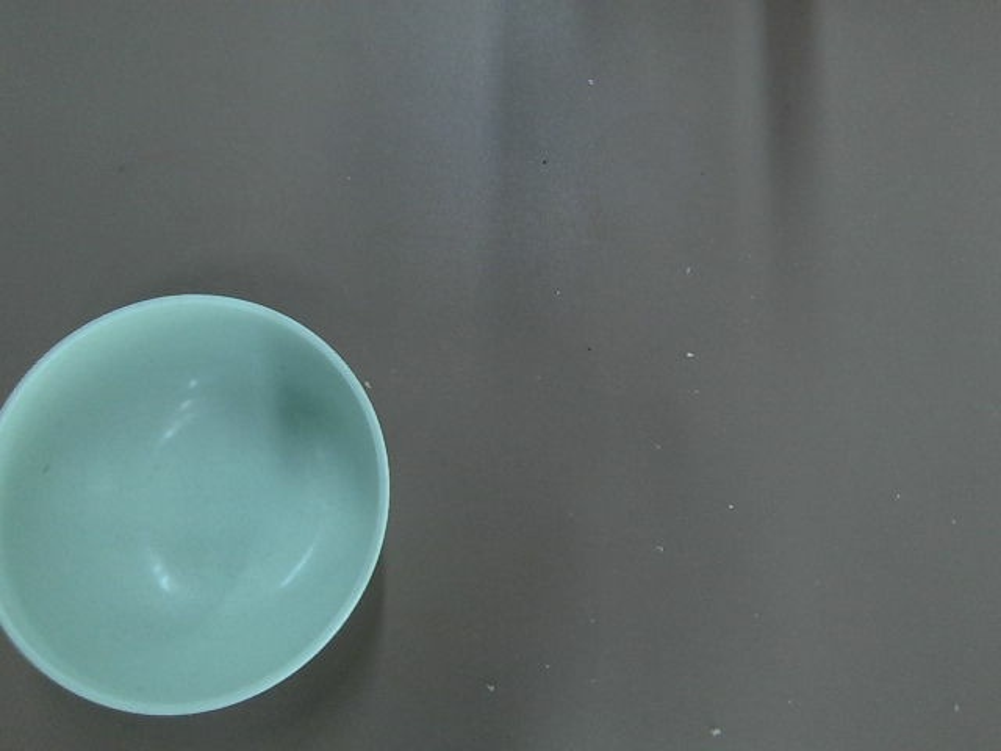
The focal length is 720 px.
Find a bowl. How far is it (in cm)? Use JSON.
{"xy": [196, 468], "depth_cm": 28.2}
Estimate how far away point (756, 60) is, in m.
0.328
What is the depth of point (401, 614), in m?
0.283
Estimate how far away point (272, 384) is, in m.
0.277
